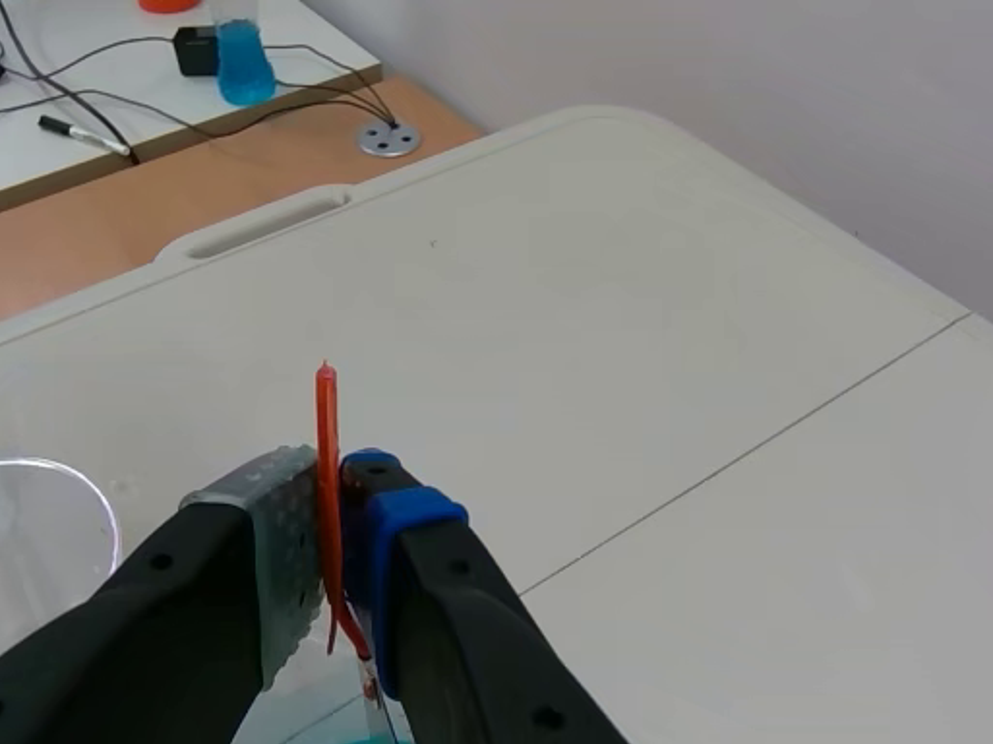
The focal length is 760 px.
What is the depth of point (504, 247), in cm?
42.4
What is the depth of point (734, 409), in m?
0.356
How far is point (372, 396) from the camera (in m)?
0.364
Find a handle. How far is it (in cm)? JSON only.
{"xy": [275, 217], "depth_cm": 45.4}
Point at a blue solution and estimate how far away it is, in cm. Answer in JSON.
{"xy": [246, 76], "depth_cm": 90.0}
